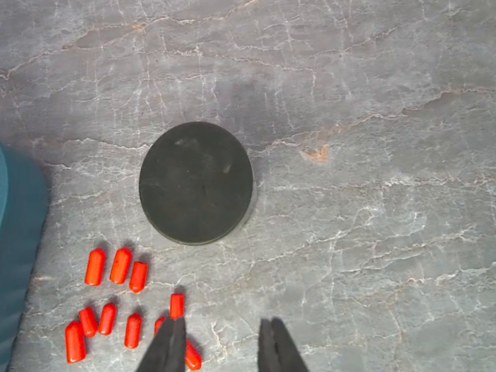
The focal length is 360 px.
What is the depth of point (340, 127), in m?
0.268
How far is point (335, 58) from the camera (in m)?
0.281
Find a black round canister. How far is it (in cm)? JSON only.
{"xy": [195, 190], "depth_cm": 21.1}
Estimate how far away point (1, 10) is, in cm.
33.5
